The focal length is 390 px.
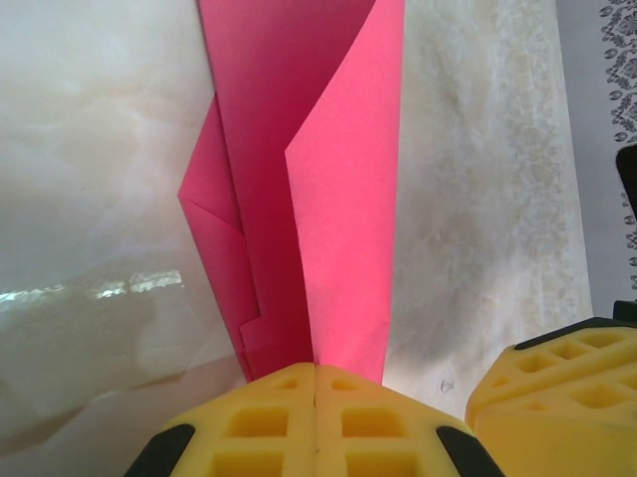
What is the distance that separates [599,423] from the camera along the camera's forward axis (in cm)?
7.3

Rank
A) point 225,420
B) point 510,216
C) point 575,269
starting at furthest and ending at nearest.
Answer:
1. point 575,269
2. point 510,216
3. point 225,420

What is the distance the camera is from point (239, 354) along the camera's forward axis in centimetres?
10.2

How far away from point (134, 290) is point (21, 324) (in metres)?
0.021

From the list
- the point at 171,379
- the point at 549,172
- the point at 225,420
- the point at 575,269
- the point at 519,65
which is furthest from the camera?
the point at 575,269

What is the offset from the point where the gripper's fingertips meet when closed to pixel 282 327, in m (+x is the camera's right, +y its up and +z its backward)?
(-0.008, 0.013, -0.003)

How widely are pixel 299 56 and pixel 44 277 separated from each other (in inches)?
2.85

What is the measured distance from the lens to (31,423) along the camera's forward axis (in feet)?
0.226

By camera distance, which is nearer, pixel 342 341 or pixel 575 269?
pixel 342 341

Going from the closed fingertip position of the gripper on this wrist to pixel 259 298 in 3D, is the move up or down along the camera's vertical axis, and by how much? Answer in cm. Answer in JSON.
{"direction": "up", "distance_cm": 2.0}

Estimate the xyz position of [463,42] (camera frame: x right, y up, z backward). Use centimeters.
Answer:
(9.4, 12.5, -24.2)

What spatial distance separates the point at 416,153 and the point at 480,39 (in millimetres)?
144

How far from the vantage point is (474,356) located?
0.211 metres

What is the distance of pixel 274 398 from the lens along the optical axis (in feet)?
0.238

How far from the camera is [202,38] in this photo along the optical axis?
102mm

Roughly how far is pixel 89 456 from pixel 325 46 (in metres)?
0.101

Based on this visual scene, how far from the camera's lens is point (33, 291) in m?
0.071

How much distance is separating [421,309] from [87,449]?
13.5cm

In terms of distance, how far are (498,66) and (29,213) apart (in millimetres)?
319

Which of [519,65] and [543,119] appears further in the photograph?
[543,119]

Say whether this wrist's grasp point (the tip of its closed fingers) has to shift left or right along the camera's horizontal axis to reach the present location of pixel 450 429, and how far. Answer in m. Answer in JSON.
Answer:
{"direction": "right", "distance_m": 0.021}

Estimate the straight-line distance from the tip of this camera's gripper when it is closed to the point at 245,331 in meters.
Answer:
0.022

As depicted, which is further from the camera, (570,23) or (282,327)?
(570,23)

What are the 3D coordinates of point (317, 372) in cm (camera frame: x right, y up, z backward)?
(0.1, -2.8, -8.5)

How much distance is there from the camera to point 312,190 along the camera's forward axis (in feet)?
0.289

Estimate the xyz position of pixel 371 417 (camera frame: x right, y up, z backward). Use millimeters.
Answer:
(11, -32, -71)

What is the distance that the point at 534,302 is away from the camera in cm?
30.9
